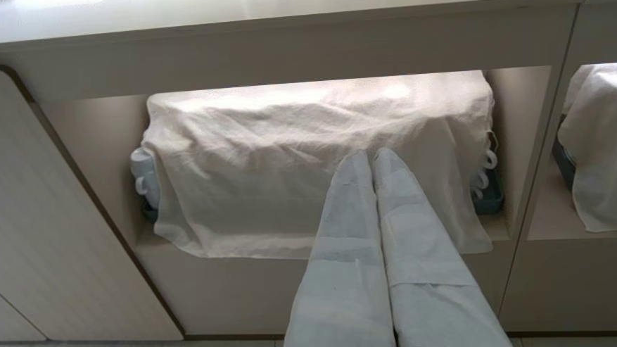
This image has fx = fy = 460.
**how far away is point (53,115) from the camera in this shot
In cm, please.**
approximately 80.1 cm

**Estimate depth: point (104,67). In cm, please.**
approximately 70.6 cm

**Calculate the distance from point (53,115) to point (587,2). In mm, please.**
approximately 827 mm

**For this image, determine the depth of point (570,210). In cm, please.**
approximately 93.0 cm

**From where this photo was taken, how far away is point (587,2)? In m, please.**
approximately 0.568 m

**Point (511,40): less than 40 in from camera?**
yep

